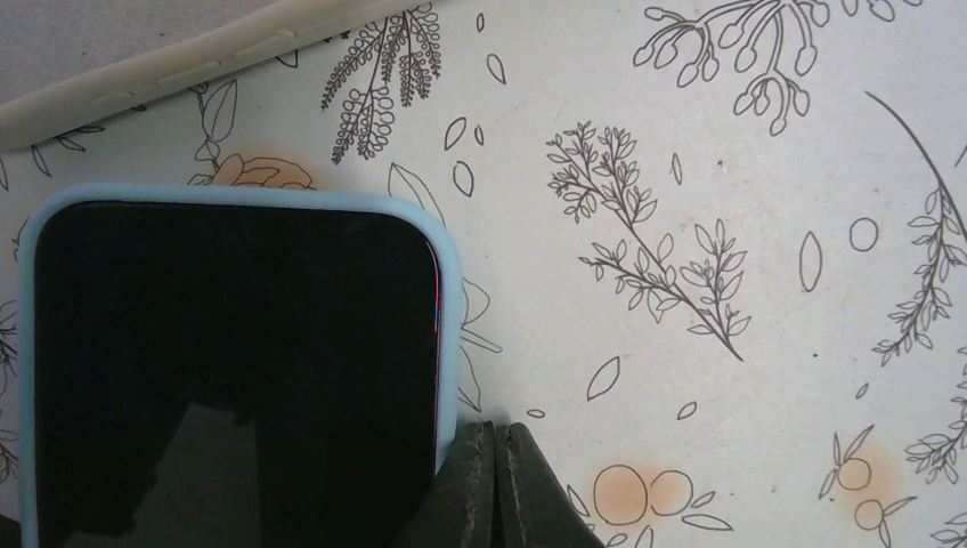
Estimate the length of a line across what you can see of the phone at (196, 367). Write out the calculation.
Actual size: about 7.7 cm
Edges: (26, 367), (453, 367)
Apparent size = 453 - 26 = 427 px
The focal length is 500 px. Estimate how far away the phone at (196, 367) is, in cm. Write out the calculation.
Distance = focal length * actual size / apparent size = 500 * 7.7 / 427 = 9.0 cm
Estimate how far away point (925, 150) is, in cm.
9.2
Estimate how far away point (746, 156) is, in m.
0.09
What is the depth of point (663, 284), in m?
0.10
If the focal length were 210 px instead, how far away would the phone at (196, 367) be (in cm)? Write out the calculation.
Distance = focal length * actual size / apparent size = 210 * 7.7 / 427 = 3.8 cm
